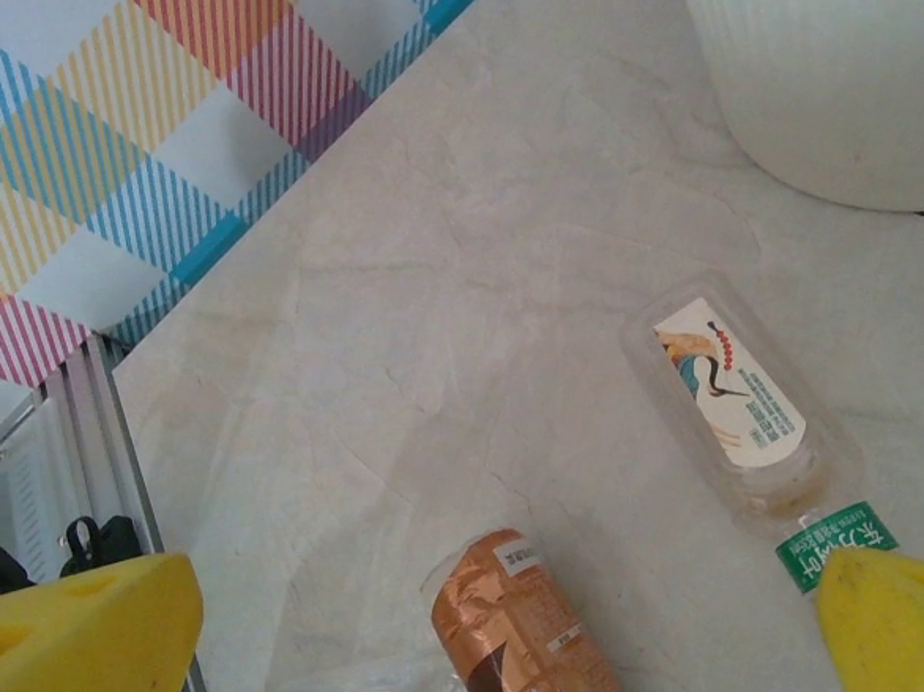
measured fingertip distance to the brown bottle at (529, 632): 178 millimetres
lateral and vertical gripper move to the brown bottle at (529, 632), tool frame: 11 millimetres to the right; 142 millimetres down
